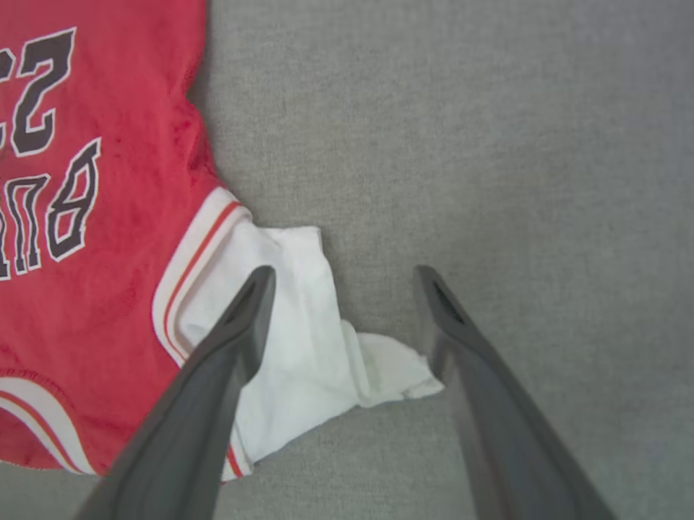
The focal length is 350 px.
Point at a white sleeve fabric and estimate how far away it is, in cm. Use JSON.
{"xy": [335, 369], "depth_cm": 16.0}
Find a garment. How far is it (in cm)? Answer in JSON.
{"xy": [62, 214], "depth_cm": 19.8}
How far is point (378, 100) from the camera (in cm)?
17.3
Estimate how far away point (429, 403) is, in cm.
16.3
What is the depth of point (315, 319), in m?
0.160
